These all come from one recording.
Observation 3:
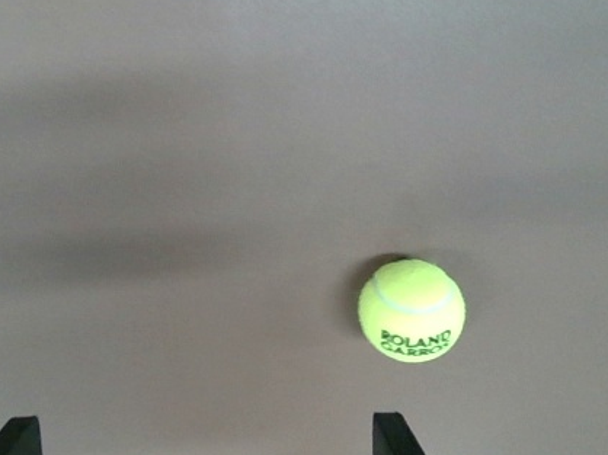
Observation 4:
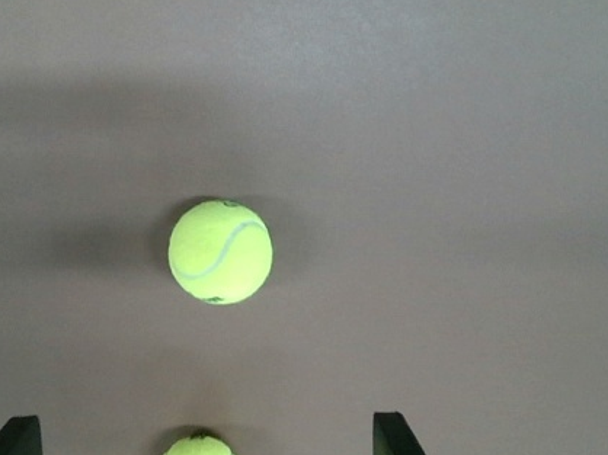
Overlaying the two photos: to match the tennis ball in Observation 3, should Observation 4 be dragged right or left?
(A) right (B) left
A
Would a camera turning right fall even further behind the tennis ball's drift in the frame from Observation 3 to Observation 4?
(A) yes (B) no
A
